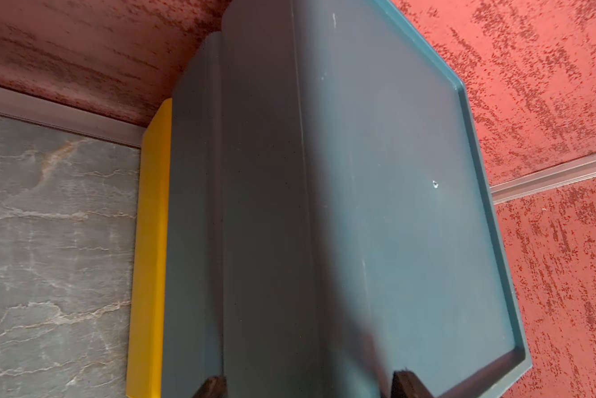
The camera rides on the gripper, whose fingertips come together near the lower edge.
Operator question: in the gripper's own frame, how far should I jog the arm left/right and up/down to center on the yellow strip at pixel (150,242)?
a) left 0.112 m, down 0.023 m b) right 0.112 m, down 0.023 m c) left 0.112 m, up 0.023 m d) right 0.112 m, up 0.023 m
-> a
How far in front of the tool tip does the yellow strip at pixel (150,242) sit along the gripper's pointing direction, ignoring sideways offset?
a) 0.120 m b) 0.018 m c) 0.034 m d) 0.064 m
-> a
